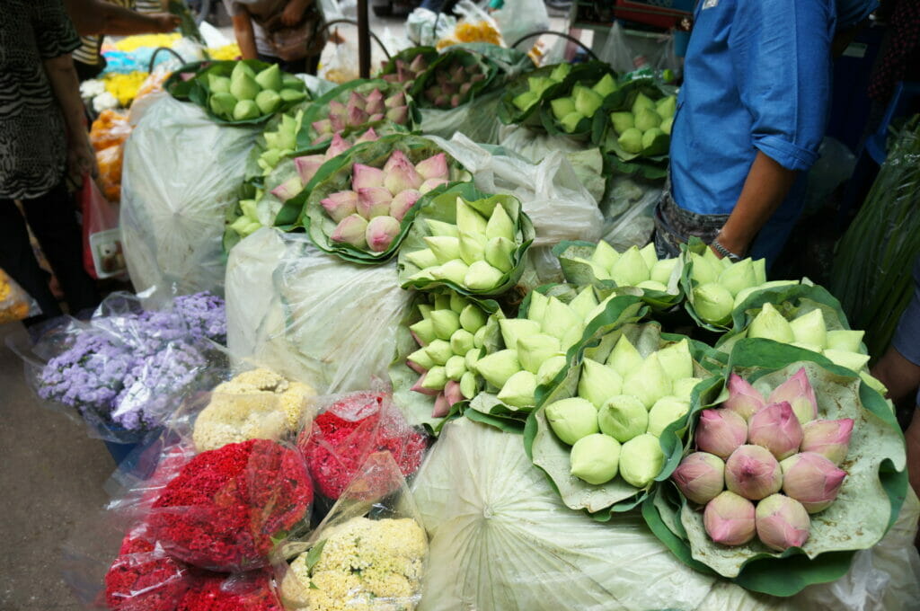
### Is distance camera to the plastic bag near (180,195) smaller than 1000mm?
No

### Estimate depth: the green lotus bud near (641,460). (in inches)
~31.0in

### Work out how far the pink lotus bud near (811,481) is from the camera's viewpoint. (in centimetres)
~72.5cm

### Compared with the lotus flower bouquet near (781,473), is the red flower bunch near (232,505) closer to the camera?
No

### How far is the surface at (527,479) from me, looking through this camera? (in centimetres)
~85.4cm

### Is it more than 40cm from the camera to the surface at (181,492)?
Yes

